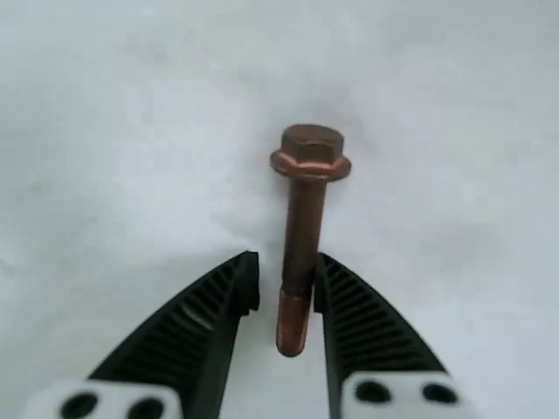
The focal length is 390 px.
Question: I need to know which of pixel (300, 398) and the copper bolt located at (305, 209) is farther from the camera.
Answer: pixel (300, 398)

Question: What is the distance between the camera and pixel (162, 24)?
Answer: 10 cm from the camera.

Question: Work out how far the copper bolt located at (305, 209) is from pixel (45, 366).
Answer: Just about 12 cm.

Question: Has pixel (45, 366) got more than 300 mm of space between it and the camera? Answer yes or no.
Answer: no

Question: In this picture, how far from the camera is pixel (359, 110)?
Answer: 11 cm from the camera.

